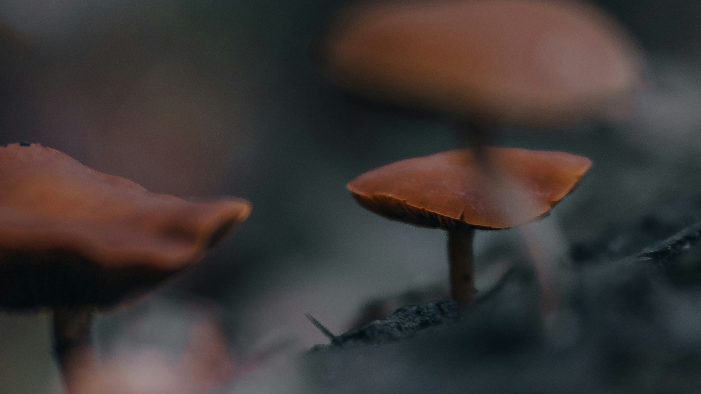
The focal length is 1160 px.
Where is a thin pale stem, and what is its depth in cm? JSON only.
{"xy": [527, 228], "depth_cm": 6.8}
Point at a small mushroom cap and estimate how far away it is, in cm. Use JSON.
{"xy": [52, 234], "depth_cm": 6.8}
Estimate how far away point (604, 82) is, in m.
0.061
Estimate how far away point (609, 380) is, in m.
0.057
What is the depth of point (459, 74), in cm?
5.8
